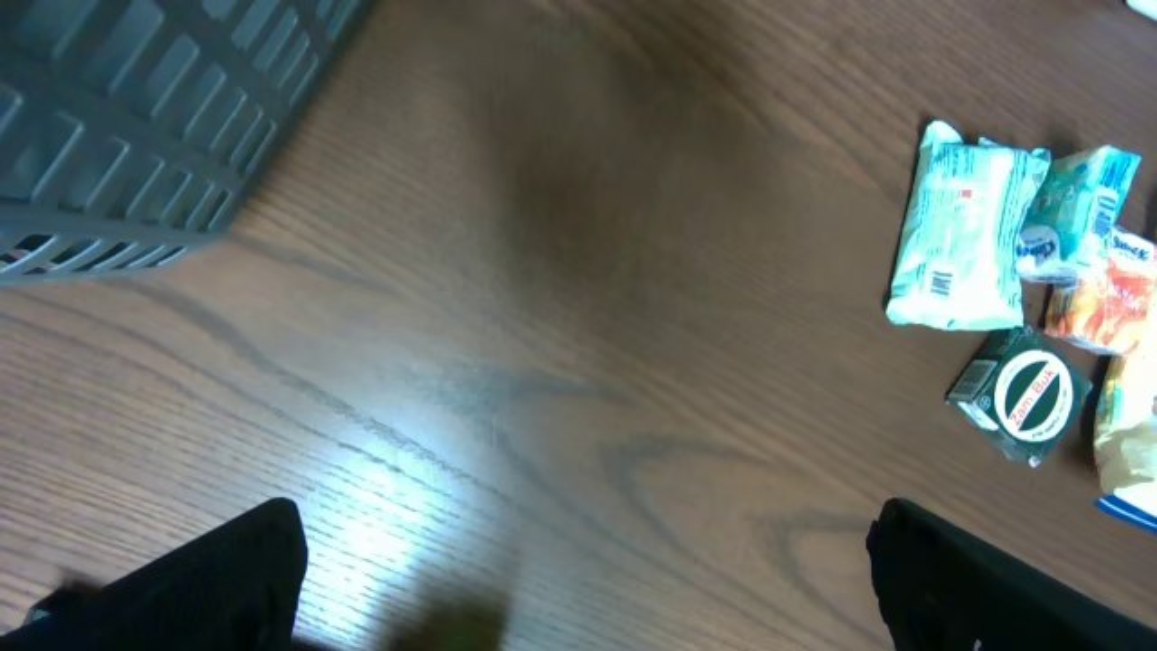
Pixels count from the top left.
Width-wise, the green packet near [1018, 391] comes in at 68 millimeters.
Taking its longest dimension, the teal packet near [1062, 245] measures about 78 millimeters.
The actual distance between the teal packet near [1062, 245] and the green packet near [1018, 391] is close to 90 millimeters.
